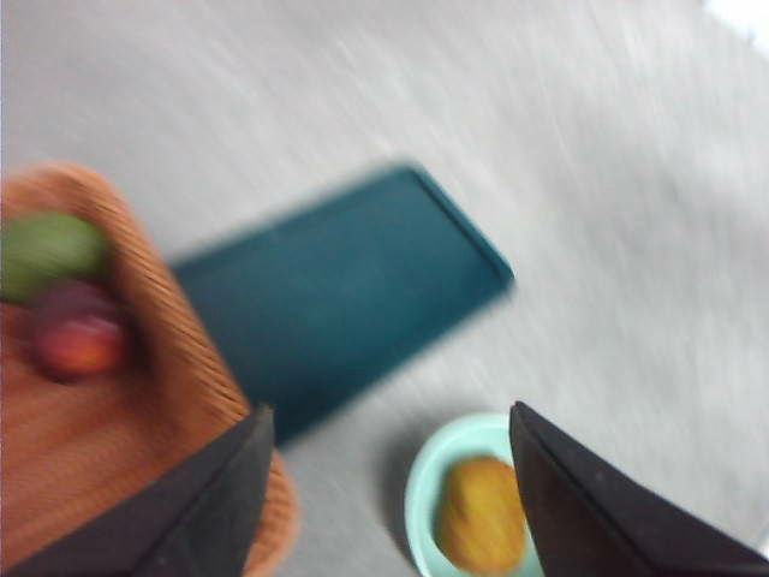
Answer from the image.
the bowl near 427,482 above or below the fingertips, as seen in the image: Below.
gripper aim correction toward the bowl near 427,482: 0.8 inches to the right; 6.9 inches down.
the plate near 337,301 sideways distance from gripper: 1.8 inches to the left.
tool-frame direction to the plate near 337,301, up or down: Down.
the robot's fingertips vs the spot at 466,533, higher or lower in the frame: Higher.
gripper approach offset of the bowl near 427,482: 7.4 inches.
